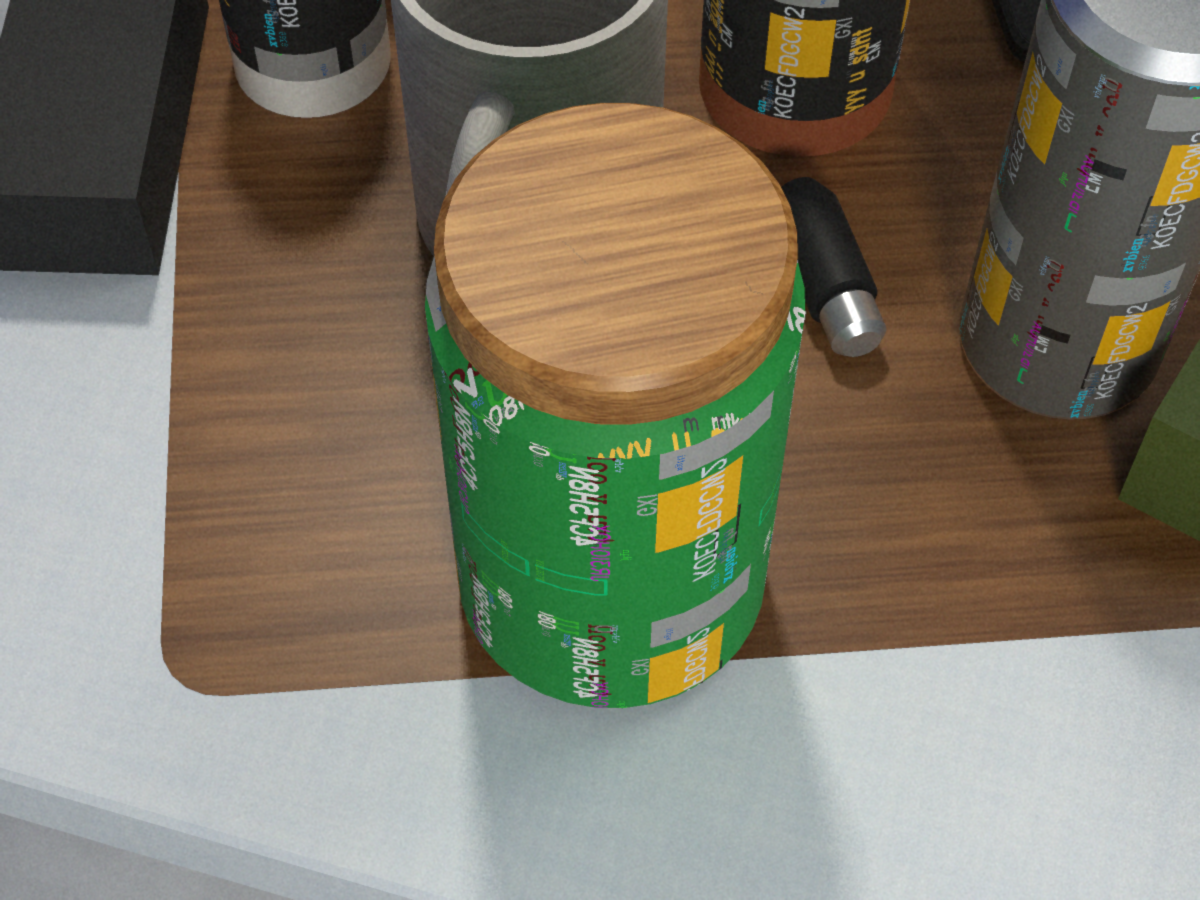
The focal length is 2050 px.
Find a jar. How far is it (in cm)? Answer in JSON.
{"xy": [613, 396], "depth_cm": 37.1}
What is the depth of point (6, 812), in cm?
49.8
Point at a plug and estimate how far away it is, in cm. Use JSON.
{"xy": [834, 270], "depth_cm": 52.9}
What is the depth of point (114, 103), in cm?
54.0
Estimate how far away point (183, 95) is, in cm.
57.3
